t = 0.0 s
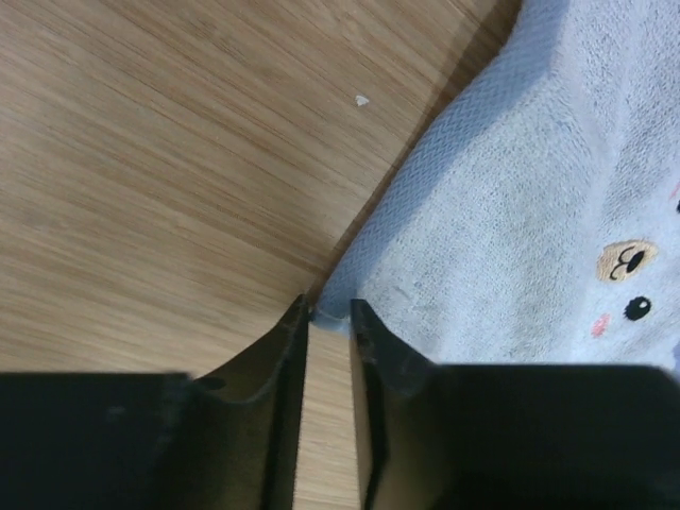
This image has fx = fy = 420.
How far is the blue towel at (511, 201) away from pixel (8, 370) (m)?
~0.180 meters

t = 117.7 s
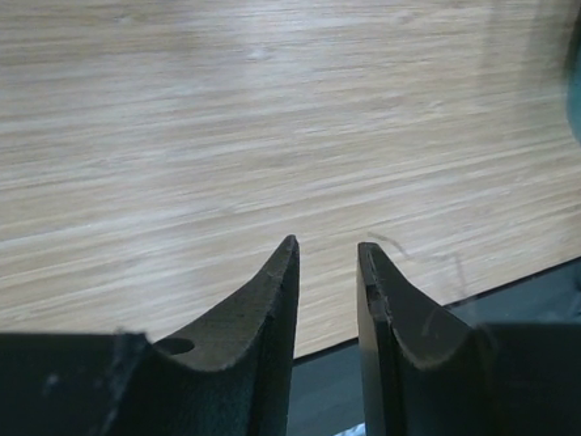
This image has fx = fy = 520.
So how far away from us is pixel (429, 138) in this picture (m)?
~0.263 meters

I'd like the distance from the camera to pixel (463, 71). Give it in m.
~0.244 meters

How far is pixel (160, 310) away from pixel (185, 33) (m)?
~0.138 meters

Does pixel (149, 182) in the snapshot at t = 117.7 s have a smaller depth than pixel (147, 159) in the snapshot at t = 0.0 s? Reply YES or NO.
NO

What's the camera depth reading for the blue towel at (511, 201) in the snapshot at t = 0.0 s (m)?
~0.150 meters

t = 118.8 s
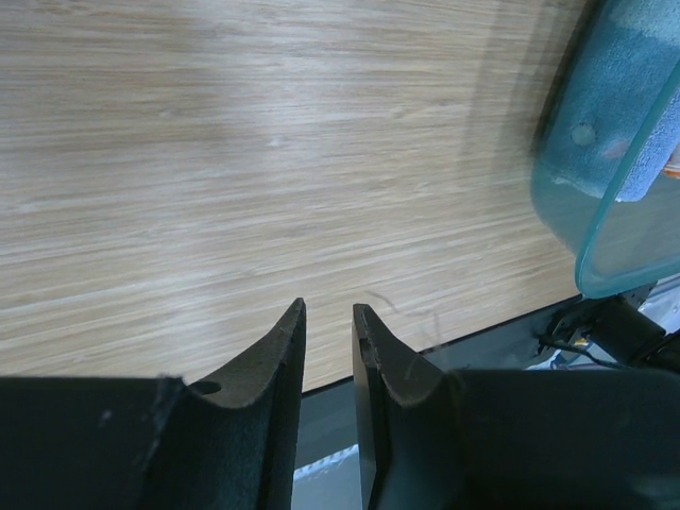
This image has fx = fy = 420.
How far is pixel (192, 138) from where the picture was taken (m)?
~0.173 meters

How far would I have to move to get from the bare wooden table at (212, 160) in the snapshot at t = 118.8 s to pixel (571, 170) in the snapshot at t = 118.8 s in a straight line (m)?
~0.208 meters

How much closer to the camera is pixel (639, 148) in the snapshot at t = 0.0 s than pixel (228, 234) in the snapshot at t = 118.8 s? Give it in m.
0.056 meters

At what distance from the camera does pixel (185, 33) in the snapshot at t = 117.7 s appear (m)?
~0.182 meters

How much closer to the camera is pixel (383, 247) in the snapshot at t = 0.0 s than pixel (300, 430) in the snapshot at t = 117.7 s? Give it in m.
0.238 meters

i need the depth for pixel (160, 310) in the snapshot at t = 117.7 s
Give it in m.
~0.260 meters

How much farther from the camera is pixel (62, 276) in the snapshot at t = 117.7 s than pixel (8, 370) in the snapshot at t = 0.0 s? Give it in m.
0.090 meters

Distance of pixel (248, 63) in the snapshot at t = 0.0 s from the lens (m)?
~0.112 meters

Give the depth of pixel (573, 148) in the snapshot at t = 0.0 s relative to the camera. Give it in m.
~0.143 meters

